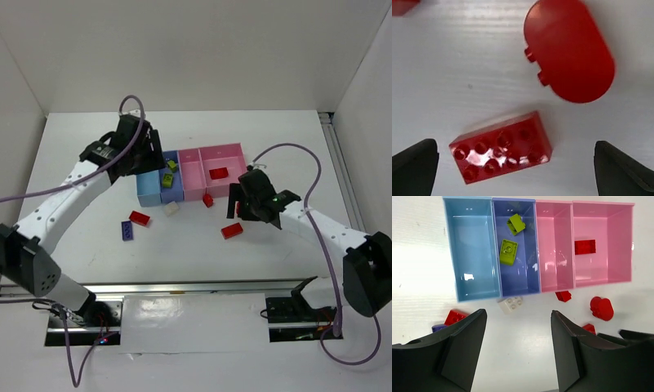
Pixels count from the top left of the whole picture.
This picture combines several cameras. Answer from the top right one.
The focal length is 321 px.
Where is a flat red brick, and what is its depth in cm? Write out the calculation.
Pixel: (501, 148)
Edges: (457, 164), (547, 134)
Apparent size = sqrt((547 - 457)^2 + (164 - 134)^2) = 95 px
Actual size: about 6.5 cm
Depth = focal length * actual size / apparent size = 321 * 6.5 / 95 = 22.0 cm
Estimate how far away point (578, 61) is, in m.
0.174
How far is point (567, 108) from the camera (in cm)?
21.5
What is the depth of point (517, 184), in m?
0.236
